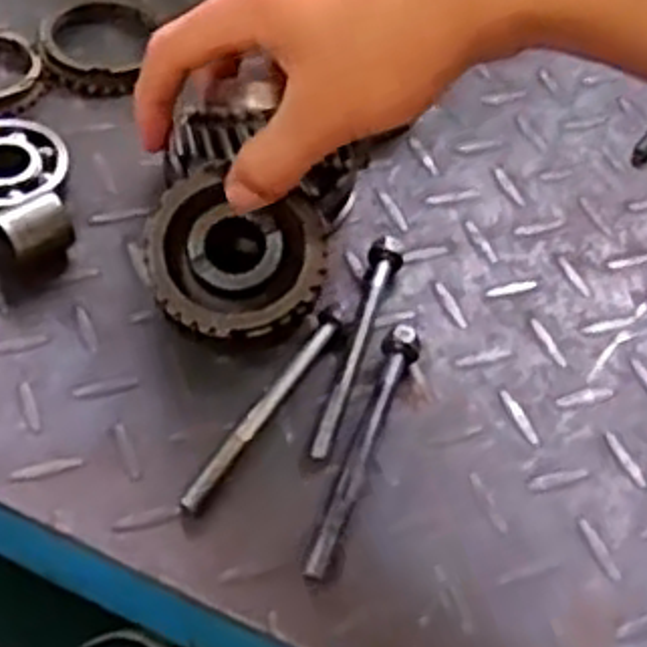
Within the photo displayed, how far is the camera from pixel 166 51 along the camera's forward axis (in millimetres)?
416

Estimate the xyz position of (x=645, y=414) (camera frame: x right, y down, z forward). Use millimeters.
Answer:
(119, 33, 440)

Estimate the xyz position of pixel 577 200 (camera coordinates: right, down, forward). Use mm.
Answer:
(112, -54, 513)

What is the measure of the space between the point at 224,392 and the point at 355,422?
0.050m

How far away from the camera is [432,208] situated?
0.502 metres

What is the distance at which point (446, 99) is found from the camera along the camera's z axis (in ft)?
1.789

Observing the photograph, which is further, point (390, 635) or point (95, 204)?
point (95, 204)

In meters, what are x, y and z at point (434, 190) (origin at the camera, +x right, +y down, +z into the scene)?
(0.048, -0.058, 0.508)

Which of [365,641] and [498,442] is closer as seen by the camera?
[365,641]

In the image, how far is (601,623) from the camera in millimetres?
393

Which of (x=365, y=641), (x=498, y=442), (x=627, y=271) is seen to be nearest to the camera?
(x=365, y=641)

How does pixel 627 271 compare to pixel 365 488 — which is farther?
pixel 627 271

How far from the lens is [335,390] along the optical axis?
43.4 centimetres

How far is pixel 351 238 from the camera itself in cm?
48.8

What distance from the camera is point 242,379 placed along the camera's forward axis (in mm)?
439

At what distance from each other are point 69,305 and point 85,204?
2.21 inches

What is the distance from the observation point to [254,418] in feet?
1.378

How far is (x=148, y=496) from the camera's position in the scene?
15.97 inches

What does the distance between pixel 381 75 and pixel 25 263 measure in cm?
17.4

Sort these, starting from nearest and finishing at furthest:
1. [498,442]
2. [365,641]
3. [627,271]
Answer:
[365,641] < [498,442] < [627,271]

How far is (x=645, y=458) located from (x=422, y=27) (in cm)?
18.0

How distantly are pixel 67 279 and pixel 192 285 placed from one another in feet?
0.205

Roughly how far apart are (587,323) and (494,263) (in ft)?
0.149
